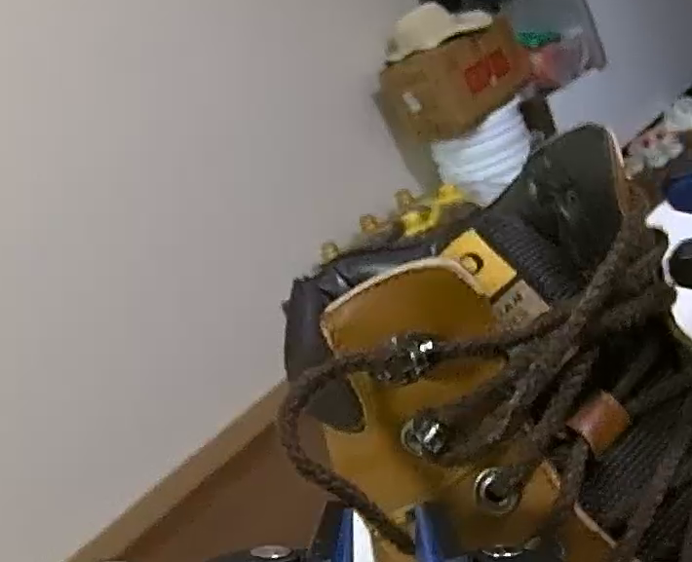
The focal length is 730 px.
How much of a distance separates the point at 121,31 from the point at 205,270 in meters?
0.689

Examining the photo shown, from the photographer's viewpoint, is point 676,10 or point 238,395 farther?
point 676,10

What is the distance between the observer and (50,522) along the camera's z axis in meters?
1.722

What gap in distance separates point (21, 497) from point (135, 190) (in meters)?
0.838

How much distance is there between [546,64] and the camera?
7.930 feet

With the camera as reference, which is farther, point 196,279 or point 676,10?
point 676,10

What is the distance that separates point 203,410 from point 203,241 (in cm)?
46.6

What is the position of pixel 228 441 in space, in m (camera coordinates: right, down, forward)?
(-0.334, 0.451, 2.044)

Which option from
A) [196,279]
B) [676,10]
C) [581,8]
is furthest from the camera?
[676,10]

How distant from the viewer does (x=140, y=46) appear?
1.851m

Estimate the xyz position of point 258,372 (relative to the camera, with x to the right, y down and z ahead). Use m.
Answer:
(-0.252, 0.261, 2.113)

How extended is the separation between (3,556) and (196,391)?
696 millimetres

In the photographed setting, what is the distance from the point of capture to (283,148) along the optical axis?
2.139 meters

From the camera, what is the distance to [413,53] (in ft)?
7.231

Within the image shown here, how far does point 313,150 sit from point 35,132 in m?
0.842

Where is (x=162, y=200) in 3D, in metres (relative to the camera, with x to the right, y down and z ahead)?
(-0.484, -0.217, 1.911)

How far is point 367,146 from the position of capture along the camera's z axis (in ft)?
7.674

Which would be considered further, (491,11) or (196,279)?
(491,11)

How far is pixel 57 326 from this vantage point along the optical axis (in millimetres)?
1740

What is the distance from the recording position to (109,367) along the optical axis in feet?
5.997

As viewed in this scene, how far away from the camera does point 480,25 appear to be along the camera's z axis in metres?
2.214

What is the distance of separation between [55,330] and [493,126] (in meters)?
1.421

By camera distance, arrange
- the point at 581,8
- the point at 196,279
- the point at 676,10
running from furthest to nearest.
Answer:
the point at 676,10 → the point at 581,8 → the point at 196,279
